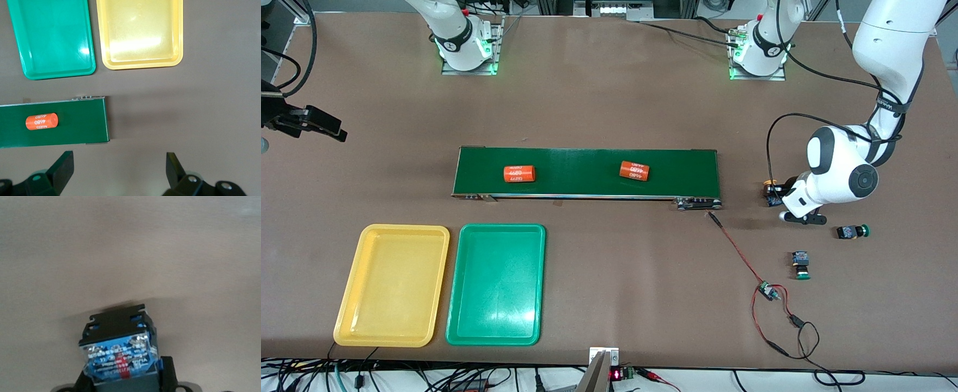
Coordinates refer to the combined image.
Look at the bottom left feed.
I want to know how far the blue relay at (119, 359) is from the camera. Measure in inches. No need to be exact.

Depth: 5 in.

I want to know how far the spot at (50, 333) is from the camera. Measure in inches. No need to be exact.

Depth: 6 in.

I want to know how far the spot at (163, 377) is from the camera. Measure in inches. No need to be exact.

Depth: 5 in.

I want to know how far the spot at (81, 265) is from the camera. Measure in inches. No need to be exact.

Depth: 6 in.

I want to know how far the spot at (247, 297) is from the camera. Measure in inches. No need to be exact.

Depth: 6 in.

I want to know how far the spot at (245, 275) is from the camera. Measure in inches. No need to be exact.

Depth: 6 in.

